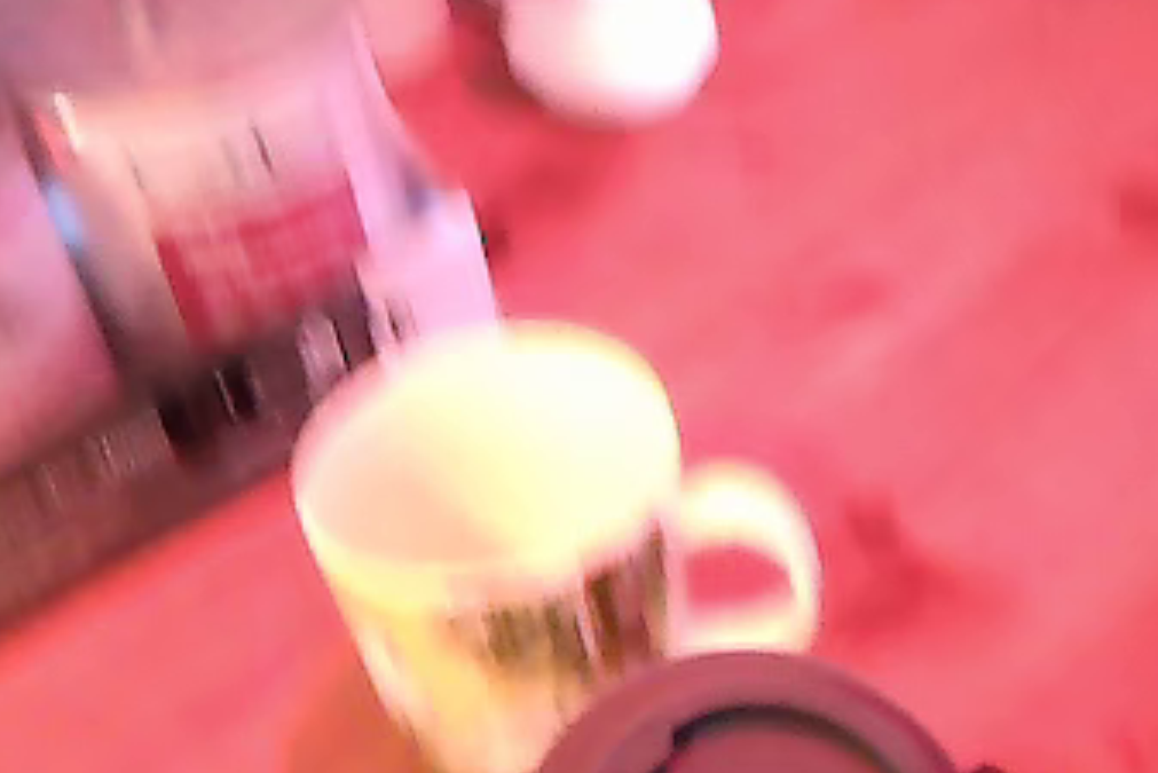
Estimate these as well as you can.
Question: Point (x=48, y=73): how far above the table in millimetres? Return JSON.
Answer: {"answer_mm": 120}

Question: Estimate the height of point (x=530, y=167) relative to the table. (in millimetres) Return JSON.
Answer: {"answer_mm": 0}

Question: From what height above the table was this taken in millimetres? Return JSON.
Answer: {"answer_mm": 296}

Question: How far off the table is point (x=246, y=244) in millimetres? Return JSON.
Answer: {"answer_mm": 76}

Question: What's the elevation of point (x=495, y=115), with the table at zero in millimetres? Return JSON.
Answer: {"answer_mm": 0}

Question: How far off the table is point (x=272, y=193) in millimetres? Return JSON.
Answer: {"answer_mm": 88}

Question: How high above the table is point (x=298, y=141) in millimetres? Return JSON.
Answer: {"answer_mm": 99}

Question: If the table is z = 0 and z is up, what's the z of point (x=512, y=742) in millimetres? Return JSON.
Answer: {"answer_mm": 30}

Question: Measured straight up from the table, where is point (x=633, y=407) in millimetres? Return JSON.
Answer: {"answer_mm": 74}

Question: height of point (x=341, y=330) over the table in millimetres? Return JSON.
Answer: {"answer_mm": 41}

